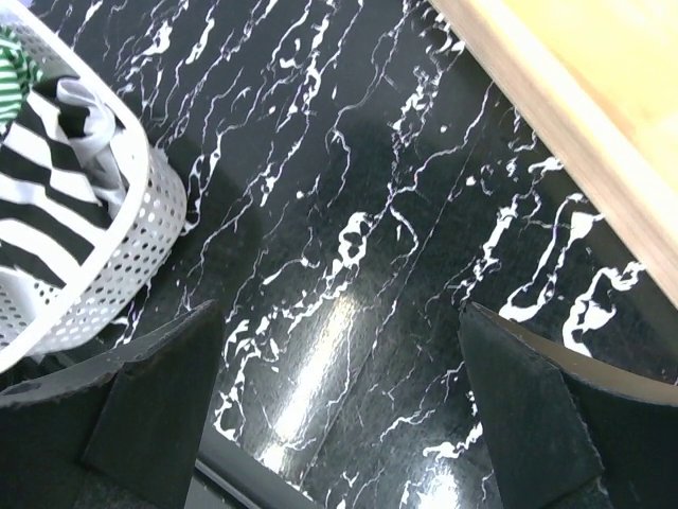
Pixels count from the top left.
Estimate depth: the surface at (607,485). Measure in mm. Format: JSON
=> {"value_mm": 66}
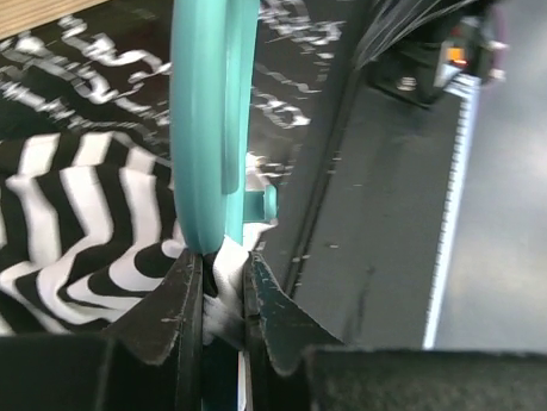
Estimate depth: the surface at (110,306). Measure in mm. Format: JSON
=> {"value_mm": 267}
